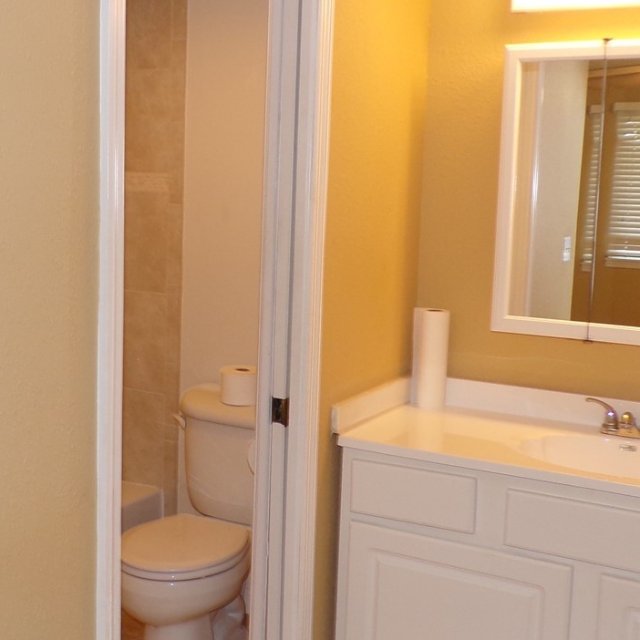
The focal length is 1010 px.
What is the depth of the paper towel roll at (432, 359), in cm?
288.4
